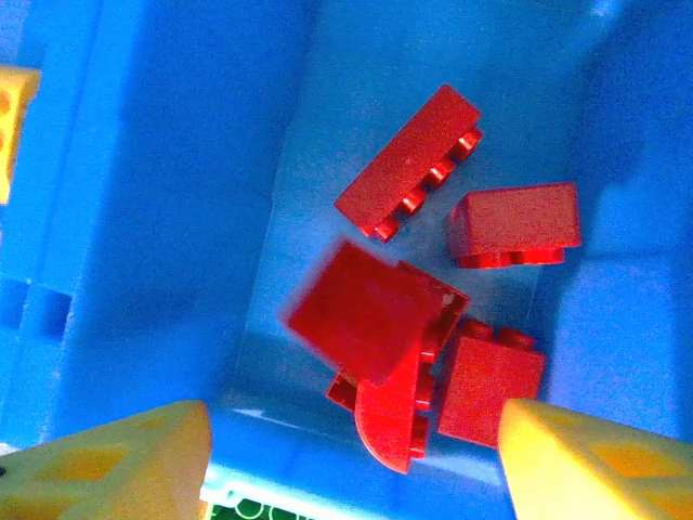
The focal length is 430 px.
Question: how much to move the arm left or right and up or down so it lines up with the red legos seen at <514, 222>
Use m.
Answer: 0.049 m right, 0.027 m up.

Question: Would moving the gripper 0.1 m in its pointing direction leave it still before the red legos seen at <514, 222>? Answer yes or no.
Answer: No.

